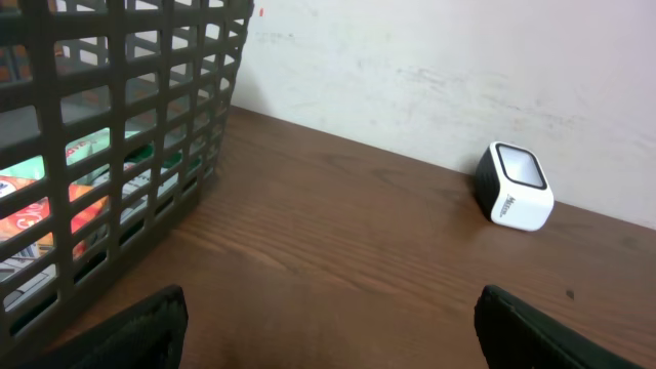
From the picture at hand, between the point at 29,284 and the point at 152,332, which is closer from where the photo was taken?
the point at 152,332

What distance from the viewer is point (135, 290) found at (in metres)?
0.262

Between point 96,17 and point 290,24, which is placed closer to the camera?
point 96,17

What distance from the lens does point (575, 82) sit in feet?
1.730

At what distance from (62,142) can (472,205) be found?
1.690ft

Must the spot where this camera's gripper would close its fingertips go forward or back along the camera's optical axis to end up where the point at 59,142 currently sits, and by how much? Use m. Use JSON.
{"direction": "forward", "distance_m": 0.051}

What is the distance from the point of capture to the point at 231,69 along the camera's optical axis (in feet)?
0.952

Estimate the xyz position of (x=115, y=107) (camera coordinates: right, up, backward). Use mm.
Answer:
(-111, 40, -170)

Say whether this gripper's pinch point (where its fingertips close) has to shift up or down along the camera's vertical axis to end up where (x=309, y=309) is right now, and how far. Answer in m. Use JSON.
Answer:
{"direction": "down", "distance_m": 0.075}

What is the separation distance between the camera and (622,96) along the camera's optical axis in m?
0.529

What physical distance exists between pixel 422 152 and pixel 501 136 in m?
0.137

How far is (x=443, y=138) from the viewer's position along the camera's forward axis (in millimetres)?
602

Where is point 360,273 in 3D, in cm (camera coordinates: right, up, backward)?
(3.1, -9.1, -34.2)

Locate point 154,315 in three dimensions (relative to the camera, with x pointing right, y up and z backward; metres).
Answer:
(-0.042, -0.031, -0.078)

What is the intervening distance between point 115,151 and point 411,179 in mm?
443

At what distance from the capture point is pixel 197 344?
0.787ft

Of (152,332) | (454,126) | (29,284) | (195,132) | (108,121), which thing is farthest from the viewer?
(454,126)

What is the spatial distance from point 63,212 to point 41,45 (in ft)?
0.287

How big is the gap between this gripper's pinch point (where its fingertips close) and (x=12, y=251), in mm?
153

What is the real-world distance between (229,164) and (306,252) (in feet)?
0.594

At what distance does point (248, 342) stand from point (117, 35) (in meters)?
0.216

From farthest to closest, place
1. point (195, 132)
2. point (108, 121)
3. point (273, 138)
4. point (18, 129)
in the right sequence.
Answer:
point (273, 138) → point (18, 129) → point (195, 132) → point (108, 121)

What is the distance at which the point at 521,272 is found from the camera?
41.3cm

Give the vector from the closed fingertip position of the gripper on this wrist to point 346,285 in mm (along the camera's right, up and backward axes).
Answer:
(17, -64, -229)

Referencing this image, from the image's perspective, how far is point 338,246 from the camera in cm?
36.8

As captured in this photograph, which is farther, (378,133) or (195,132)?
(378,133)

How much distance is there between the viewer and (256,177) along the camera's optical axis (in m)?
0.439
